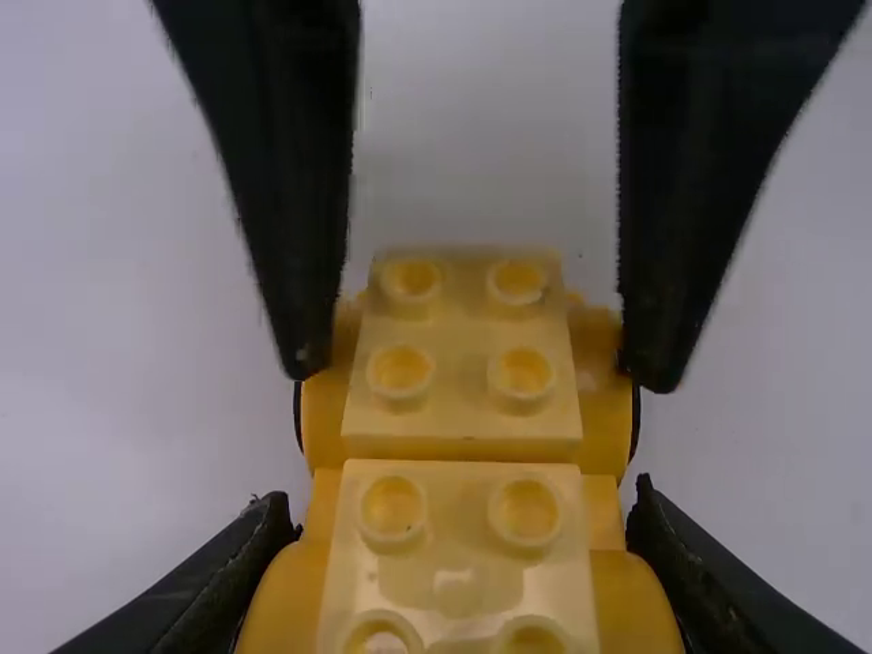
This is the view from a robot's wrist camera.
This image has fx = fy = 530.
<question>how far r the fingers from the rounded yellow block seen at (457, 590)
(A) 7.1 centimeters
(B) 1.9 centimeters
(C) 0.9 centimeters
(D) 3.6 centimeters</question>
<answer>(D) 3.6 centimeters</answer>
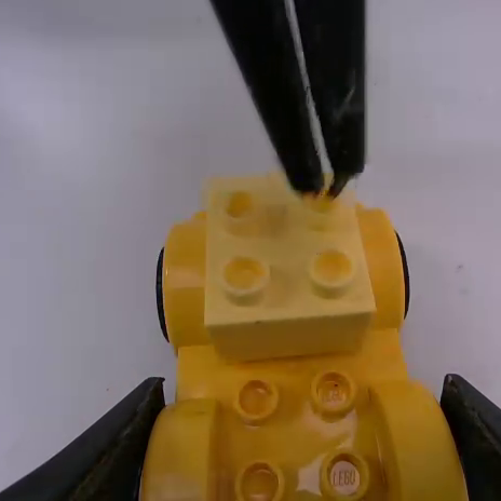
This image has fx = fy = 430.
<question>how far r the fingers from the pale yellow block seen at (287, 299)
(A) 2.8 centimeters
(B) 10.9 centimeters
(C) 5.6 centimeters</question>
<answer>(A) 2.8 centimeters</answer>
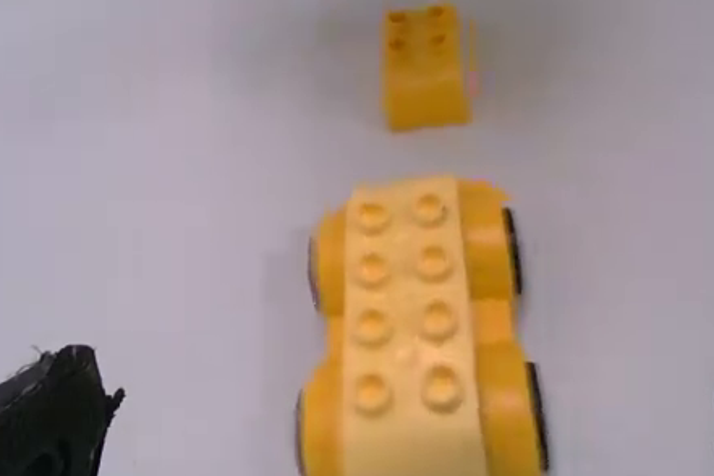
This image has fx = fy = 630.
<question>how far r the fingers from the yellow block
(A) 10.9 centimeters
(B) 7.5 centimeters
(C) 5.2 centimeters
(D) 15.8 centimeters</question>
<answer>(D) 15.8 centimeters</answer>
